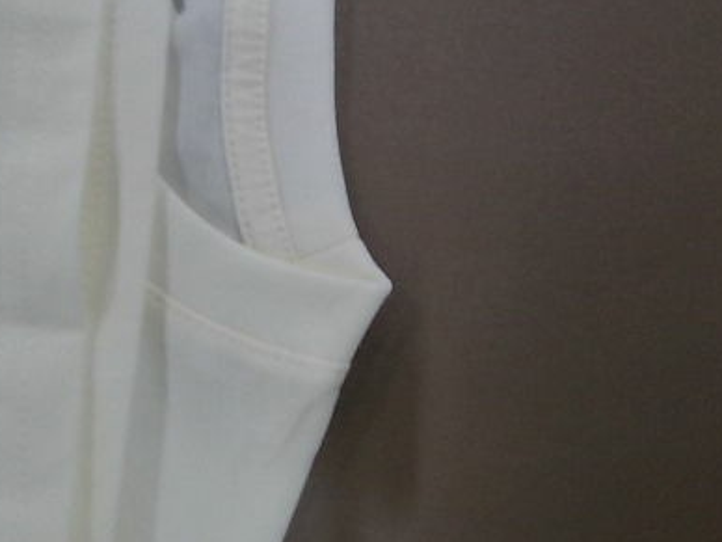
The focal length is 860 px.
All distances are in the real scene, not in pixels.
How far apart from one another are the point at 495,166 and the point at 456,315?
0.132 ft

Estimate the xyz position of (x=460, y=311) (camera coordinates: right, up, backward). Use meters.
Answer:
(0.026, -0.011, -0.223)

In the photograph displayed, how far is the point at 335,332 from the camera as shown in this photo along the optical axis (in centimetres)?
21.2

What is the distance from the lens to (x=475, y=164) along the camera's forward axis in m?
0.225

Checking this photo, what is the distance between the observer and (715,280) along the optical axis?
240 mm

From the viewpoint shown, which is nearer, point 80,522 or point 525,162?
point 80,522

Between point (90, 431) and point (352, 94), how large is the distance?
0.104 m

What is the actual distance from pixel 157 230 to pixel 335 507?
8.2 cm

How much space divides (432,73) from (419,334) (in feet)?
0.220

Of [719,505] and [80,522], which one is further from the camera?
[719,505]

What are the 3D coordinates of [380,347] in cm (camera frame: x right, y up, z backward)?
(0.5, -1.9, -21.8)

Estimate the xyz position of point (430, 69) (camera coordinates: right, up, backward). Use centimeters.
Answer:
(1.8, 5.2, -22.3)

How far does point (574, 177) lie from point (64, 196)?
13.0cm

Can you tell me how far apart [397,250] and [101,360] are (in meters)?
0.077

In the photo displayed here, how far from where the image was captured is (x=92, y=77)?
0.200m

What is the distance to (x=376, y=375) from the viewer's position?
218 mm

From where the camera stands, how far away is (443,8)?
224mm

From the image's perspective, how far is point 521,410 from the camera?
227 mm

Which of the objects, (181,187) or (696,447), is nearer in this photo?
(181,187)

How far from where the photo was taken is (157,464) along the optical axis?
8.01 inches

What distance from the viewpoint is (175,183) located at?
8.04 inches
